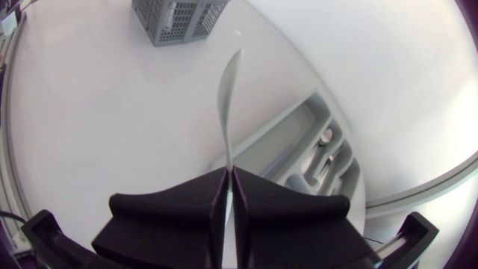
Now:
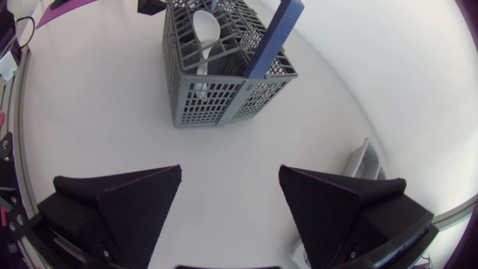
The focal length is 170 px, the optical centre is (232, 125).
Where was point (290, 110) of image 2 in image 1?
[227, 55]
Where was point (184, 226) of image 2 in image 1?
[111, 124]
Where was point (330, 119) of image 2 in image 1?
[274, 72]
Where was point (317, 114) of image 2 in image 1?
[258, 64]
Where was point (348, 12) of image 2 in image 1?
out of view
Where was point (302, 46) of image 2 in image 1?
[257, 19]
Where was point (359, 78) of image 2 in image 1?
[314, 46]
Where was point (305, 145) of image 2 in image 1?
[238, 82]
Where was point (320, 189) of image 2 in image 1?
on the gripper
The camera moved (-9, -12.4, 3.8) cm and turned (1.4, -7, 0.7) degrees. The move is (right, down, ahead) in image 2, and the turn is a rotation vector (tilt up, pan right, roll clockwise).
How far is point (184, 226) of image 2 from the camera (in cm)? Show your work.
Same point in image 1: (111, 124)
Lens distortion: too large to triangulate
Depth ≈ 18.5 cm
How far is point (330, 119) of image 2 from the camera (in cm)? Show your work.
Same point in image 1: (274, 72)
Lens distortion: too large to triangulate
Depth ≈ 39.3 cm
